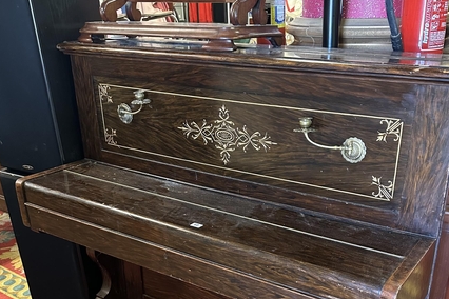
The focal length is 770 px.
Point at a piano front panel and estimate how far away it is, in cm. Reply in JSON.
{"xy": [258, 141], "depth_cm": 263.3}
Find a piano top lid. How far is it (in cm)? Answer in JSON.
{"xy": [295, 58], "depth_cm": 245.4}
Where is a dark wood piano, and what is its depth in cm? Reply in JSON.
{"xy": [267, 211], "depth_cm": 262.9}
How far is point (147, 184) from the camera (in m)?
2.884
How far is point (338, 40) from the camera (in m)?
2.739
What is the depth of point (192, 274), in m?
2.552
